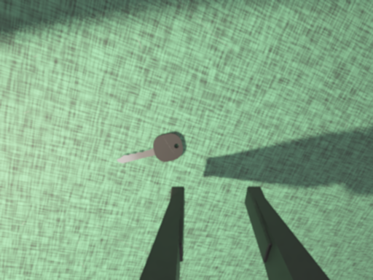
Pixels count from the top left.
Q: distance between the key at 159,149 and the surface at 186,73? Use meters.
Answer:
approx. 0.060 m
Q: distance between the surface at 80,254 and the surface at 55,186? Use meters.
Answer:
approx. 0.067 m
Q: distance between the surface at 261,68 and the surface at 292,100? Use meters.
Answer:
approx. 0.040 m
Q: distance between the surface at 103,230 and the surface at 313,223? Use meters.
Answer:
approx. 0.208 m
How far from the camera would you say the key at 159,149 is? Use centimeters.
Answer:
approx. 14.8 cm
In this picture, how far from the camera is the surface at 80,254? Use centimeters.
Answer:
approx. 16.7 cm
